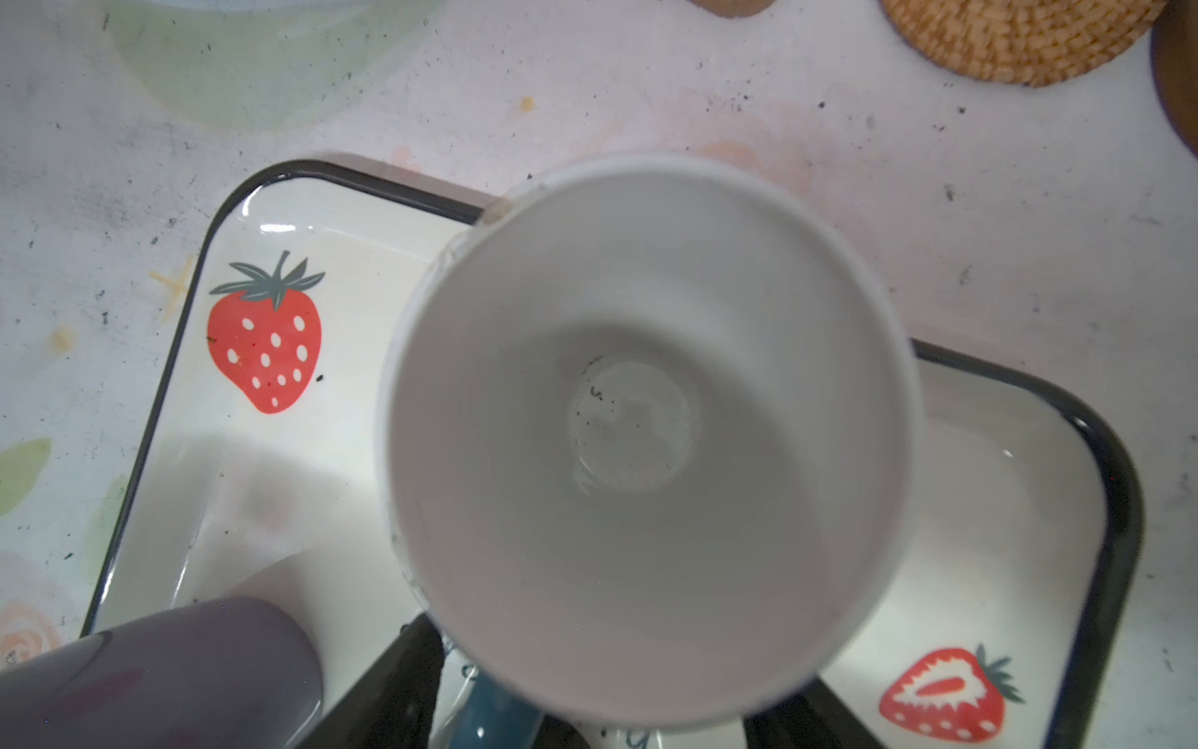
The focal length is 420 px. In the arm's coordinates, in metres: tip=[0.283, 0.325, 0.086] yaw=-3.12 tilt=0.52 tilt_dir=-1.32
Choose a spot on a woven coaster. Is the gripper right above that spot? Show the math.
Woven coaster: at (1033, 42)
Spot straight below the gripper: (606, 540)
Error right in the image ≈ 0.159 m
Error up in the image ≈ 0.175 m
Image right, in the arm's axes = (cos(yaw), sin(yaw)) = (cos(-3.12), sin(-3.12)) = (-1.000, -0.022)
Image up, in the arm's axes = (-sin(yaw), cos(yaw)) = (0.022, -1.000)
Move = error right × image right + error up × image up = 0.159 × (-1.000, -0.022) + 0.175 × (0.022, -1.000) = (-0.155, -0.178) m
Target = tip + move = (0.283, 0.325) + (-0.155, -0.178) = (0.128, 0.147) m
Distance to move = √((-0.155)² + (-0.178)²) = 0.236 m
Lined up (within 0.02 m)? 0.236 ≥ 0.02, so no
